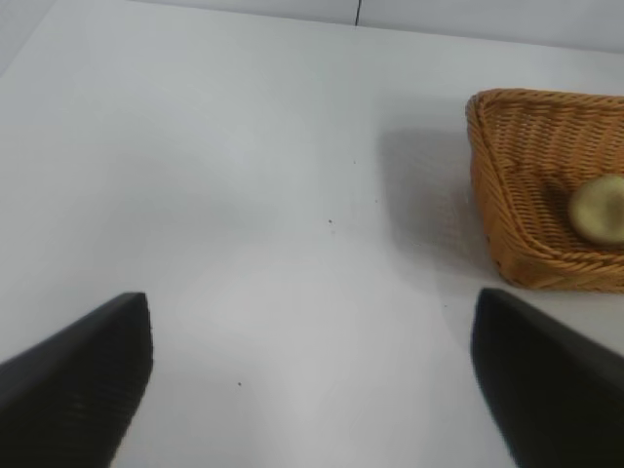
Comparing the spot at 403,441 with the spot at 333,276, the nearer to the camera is the spot at 403,441.
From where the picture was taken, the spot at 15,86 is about 540 mm away.
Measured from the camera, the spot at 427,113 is 576 mm away.
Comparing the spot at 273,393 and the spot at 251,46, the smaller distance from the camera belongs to the spot at 273,393.
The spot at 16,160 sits 476 mm from the camera.
